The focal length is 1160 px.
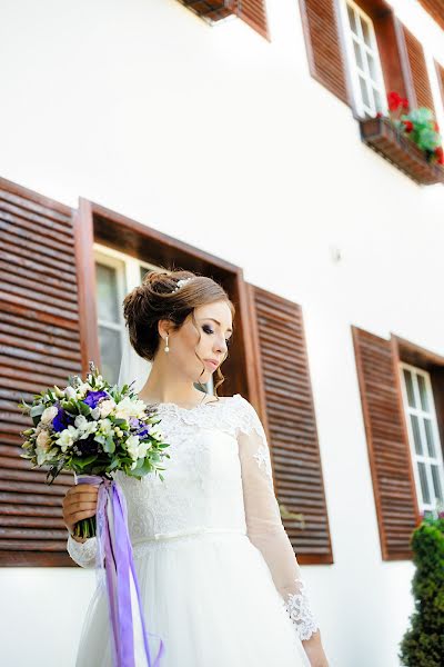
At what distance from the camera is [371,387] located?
23.9 ft

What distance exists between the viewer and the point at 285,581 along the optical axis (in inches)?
122

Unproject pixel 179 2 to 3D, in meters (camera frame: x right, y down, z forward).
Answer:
(-0.23, -1.74, 6.13)

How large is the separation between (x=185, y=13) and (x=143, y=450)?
388 cm

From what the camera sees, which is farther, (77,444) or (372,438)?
(372,438)

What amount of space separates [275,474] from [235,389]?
47 cm

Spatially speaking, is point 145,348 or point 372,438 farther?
point 372,438

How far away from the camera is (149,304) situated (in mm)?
3396

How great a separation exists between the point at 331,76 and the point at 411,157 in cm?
114

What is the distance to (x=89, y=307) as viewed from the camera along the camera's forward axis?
475 cm

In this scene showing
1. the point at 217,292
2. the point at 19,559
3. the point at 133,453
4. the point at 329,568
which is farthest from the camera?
the point at 329,568

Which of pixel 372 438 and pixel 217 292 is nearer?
pixel 217 292

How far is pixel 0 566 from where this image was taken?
397cm

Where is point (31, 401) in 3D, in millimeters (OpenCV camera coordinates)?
(-705, 253, 4297)

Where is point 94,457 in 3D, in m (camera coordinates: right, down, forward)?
(-0.31, 0.31, 2.86)

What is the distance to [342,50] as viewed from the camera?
8172 mm

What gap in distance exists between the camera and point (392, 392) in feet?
24.8

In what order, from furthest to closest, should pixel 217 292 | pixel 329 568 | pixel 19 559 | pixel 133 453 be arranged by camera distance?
pixel 329 568
pixel 19 559
pixel 217 292
pixel 133 453

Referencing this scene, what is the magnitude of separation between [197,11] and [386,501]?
3093 mm

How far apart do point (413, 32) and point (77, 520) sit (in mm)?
7720

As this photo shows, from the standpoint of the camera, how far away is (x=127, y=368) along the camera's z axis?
366 cm

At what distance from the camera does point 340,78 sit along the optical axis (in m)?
8.07

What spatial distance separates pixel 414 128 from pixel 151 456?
21.5ft
